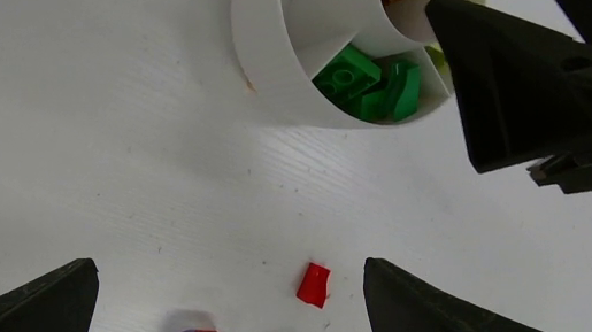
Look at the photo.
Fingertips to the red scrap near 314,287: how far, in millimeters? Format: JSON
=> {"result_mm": 232}
